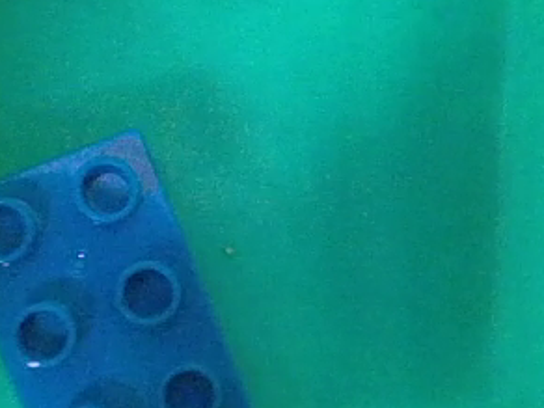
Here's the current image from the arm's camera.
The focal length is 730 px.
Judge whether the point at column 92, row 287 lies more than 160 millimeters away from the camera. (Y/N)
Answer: N.
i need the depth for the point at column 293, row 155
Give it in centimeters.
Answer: Approx. 13.2 centimeters.
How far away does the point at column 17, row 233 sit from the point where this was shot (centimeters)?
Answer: Approx. 10.9 centimeters.
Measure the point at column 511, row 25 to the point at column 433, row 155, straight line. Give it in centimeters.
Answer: Approx. 2.8 centimeters.
